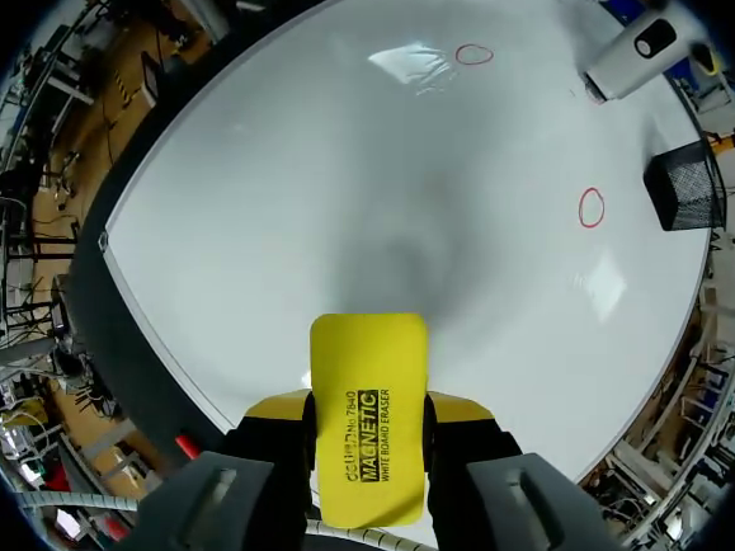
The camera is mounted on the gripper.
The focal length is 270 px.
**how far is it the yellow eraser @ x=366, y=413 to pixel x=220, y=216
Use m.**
Around 0.165 meters.

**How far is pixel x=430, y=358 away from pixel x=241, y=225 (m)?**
Around 0.160 meters.

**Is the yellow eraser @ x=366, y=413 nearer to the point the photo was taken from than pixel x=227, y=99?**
Yes.

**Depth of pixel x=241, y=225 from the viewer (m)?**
Around 0.172 meters.

